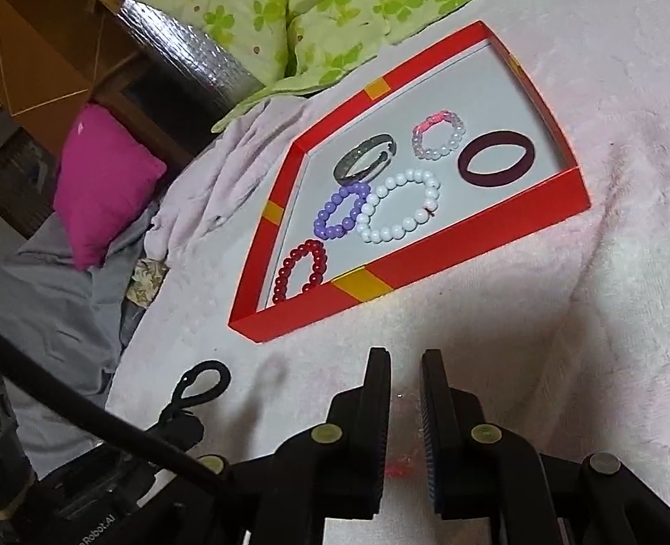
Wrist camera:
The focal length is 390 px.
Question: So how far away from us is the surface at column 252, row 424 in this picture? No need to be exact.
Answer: Around 27 cm.

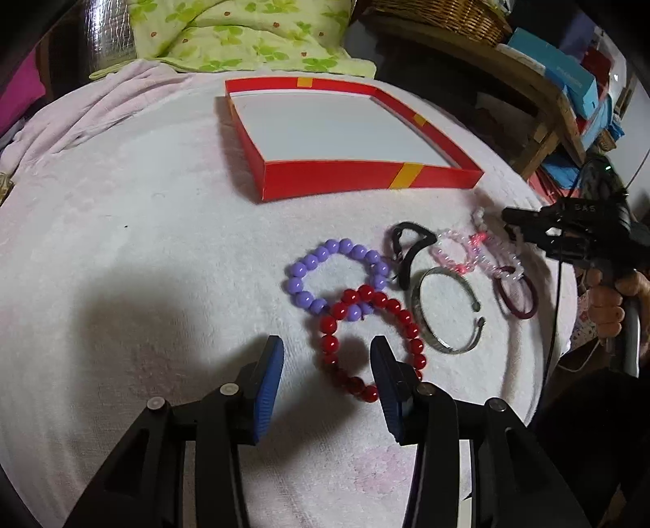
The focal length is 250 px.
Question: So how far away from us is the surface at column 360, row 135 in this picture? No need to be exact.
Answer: Around 25 cm.

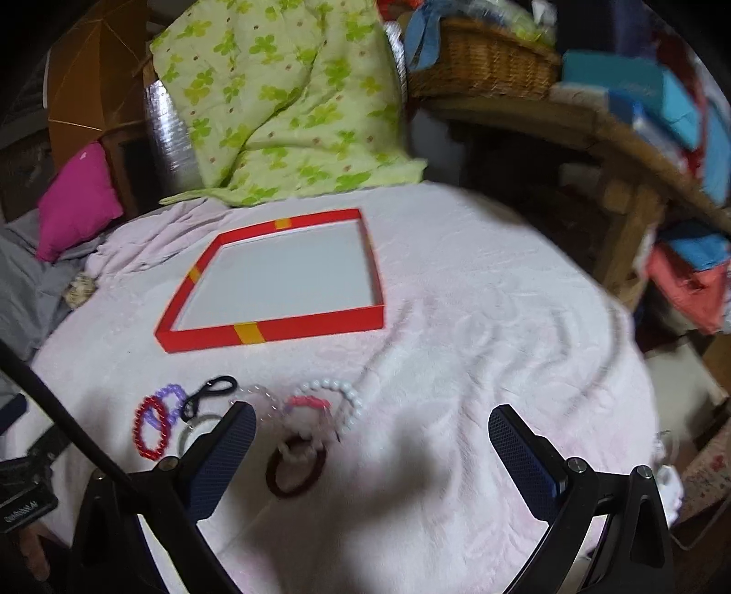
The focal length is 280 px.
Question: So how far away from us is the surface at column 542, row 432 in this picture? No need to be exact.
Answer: Around 19 cm.

